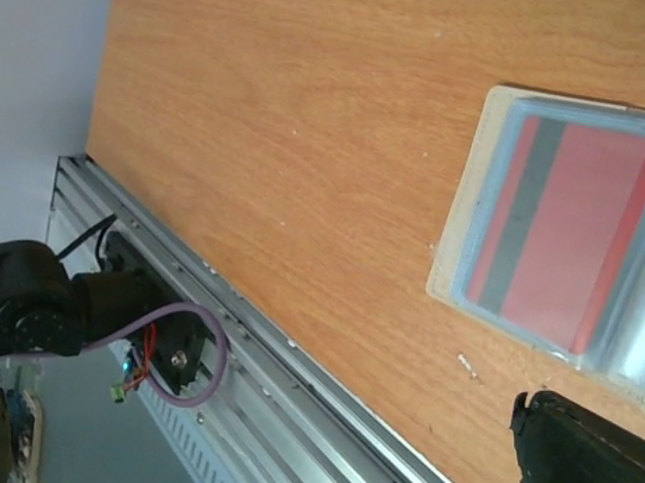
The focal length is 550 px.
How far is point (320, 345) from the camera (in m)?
0.341
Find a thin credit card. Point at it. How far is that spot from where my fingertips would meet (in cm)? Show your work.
Where the fingertips would meet: pixel (260, 419), depth ≈ 9.5 cm
Thin credit card: pixel (578, 183), depth ≈ 21.4 cm
Ahead = object depth - fingertip depth = 21.4 - 9.5 = 11.9 cm
Right of the fingertips ≈ 12.6 cm
Down from the fingertips ≈ -5.0 cm
Straight-line distance = sqrt(ahead^2 + right^2 + down^2) = sqrt(11.9^2 + 12.6^2 + (-5.0)^2) = 18.0 cm
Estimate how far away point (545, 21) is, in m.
0.234
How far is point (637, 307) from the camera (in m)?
0.199
